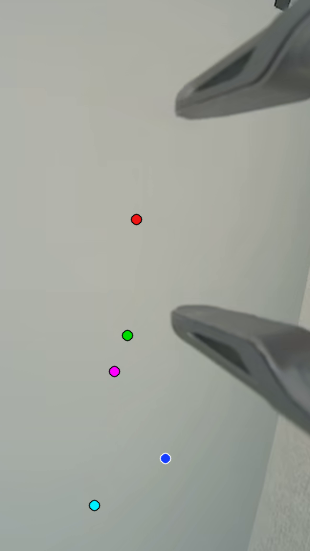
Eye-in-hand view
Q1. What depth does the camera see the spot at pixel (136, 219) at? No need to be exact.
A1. Looks like 52 cm.

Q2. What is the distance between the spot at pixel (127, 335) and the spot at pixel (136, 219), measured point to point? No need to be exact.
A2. approx 13 cm

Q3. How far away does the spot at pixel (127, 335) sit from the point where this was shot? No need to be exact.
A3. It's about 54 cm away.

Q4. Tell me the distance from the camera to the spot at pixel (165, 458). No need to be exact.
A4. The spot at pixel (165, 458) sits about 58 cm away.

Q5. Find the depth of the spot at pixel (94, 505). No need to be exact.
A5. 54 cm or so.

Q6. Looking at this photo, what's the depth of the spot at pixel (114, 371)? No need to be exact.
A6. It's 54 cm away.

